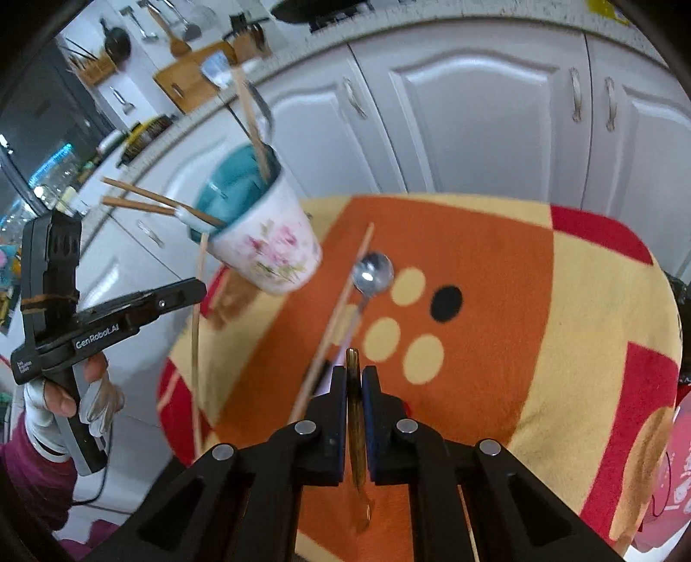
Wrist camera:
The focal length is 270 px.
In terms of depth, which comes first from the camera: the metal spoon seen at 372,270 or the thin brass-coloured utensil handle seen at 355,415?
the thin brass-coloured utensil handle

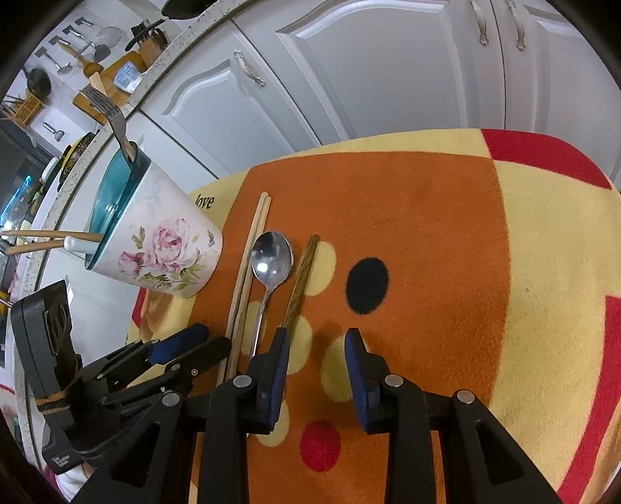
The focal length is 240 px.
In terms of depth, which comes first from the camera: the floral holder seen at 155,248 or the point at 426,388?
the point at 426,388

